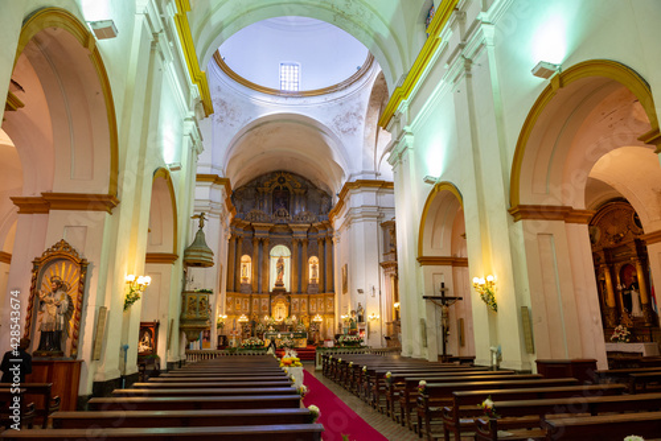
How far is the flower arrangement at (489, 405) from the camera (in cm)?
397.4
